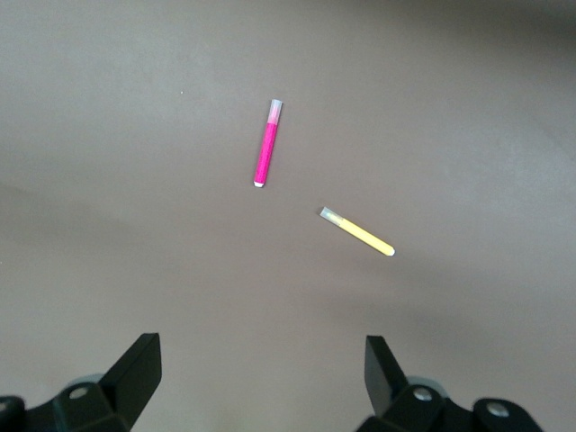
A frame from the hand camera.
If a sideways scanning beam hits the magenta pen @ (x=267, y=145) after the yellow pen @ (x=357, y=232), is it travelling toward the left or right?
Left.

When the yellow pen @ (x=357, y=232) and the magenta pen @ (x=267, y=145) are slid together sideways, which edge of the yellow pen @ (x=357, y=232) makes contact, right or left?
Left.

